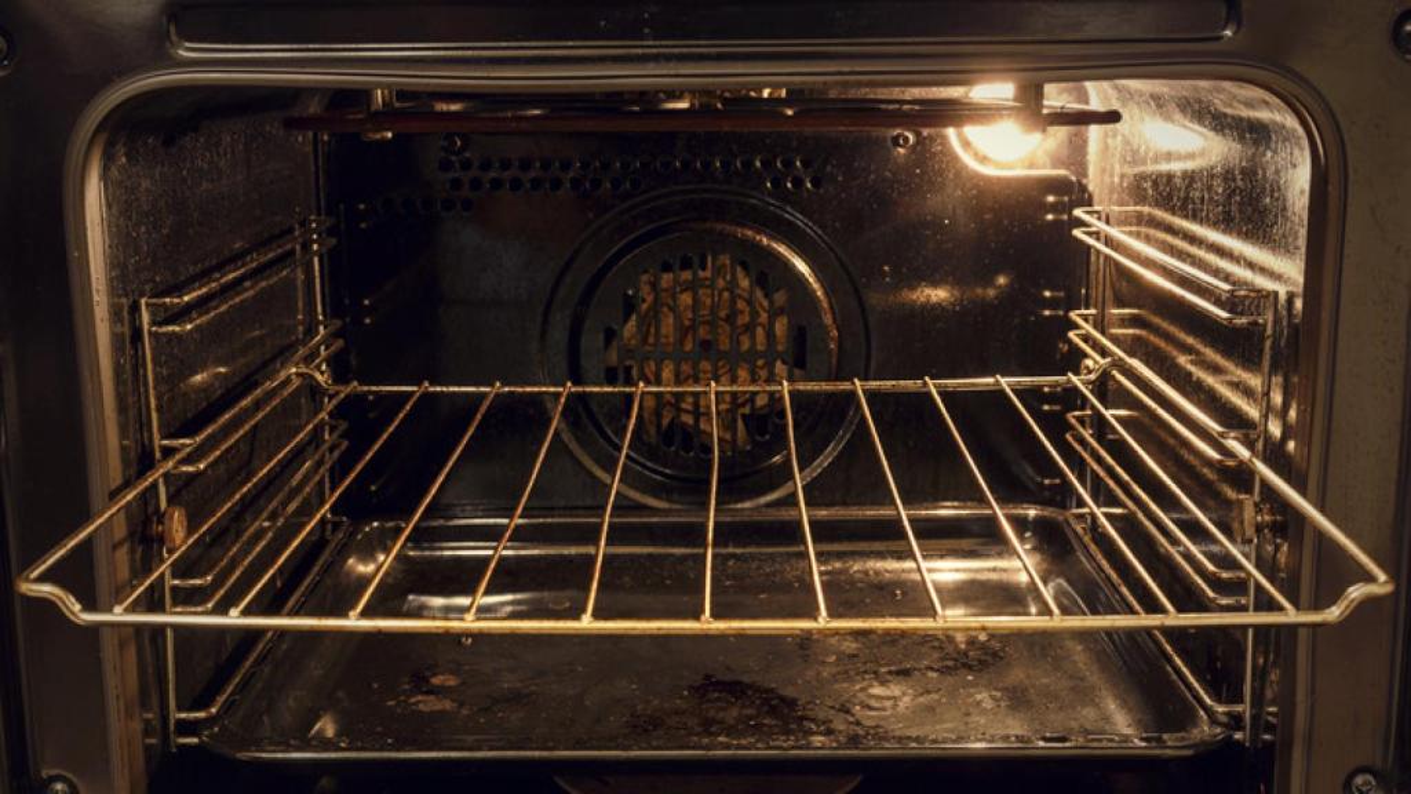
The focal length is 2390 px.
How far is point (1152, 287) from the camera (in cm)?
131.4
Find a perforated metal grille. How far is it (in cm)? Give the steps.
Pixel: (708, 342)
Endpoints: (697, 472), (717, 229)
Size in pixels = sqrt((717 - 697)^2 + (472 - 229)^2) = 244 px
Physical size: about 14.5 cm
Depth = focal length * physical size / size in pixels = 2390 * 14.5 / 244 = 142.0 cm
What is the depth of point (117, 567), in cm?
111.3
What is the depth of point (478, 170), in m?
1.415
